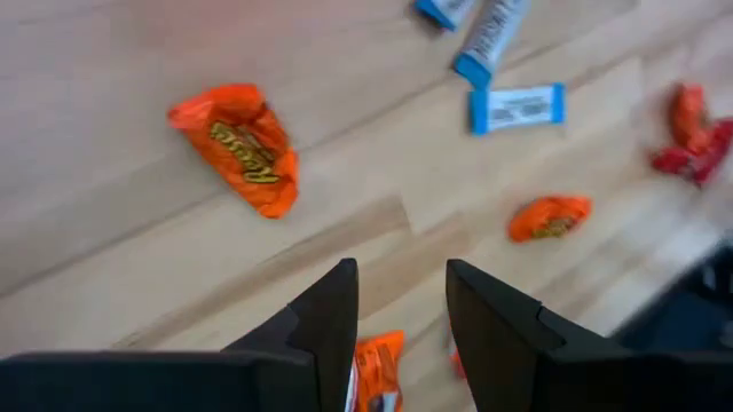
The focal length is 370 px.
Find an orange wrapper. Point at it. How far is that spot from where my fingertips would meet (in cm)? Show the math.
Where the fingertips would meet: pixel (404, 274), depth ≈ 11.0 cm
Orange wrapper: pixel (227, 121), depth ≈ 20.2 cm
Forward = object depth - fingertip depth = 20.2 - 11.0 = 9.2 cm
Right of the fingertips ≈ -8.8 cm
Down from the fingertips ≈ -6.7 cm
Total distance = √(forward² + right² + down²) = √(9.2² + (-8.8)² + (-6.7)²) = 14.4 cm
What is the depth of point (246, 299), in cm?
24.8
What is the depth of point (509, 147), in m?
0.311
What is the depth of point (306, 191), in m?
0.246
